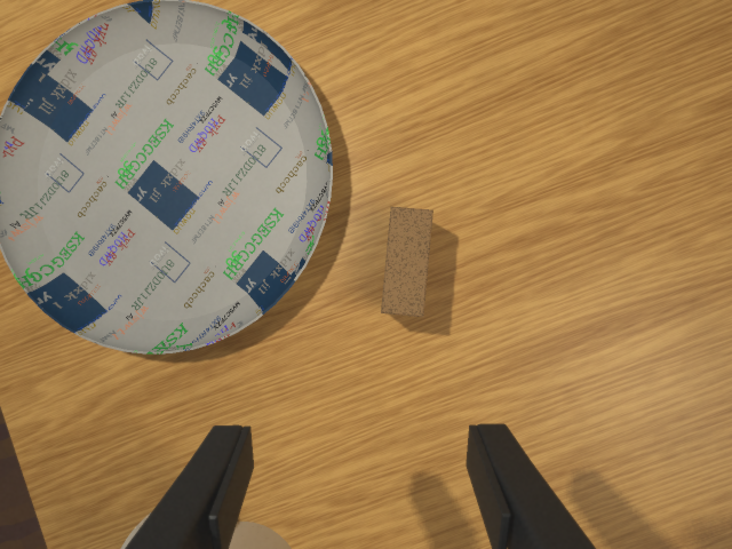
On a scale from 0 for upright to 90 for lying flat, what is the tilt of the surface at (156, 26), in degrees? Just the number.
52

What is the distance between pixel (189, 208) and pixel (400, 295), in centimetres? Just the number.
14.2

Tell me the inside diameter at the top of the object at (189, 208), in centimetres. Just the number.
20.5

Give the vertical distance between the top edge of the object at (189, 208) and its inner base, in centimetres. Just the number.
1.6

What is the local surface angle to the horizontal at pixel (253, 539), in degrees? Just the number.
90

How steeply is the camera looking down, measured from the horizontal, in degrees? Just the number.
85

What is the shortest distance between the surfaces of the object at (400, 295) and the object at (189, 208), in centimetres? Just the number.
3.5

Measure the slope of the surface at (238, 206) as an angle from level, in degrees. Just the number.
0

